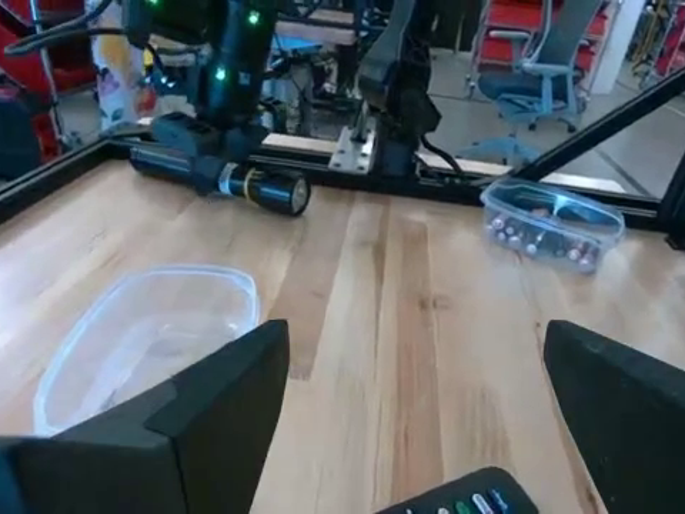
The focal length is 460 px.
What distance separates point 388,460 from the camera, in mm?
Roughly 266 millimeters from the viewpoint.
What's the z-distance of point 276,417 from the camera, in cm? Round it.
It's 10 centimeters away.
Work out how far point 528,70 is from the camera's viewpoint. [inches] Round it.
The camera is 97 inches from point 528,70.
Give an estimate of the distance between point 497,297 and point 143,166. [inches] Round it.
roughly 17 inches
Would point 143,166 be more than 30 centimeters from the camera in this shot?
yes
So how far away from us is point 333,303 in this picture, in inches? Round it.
15 inches.
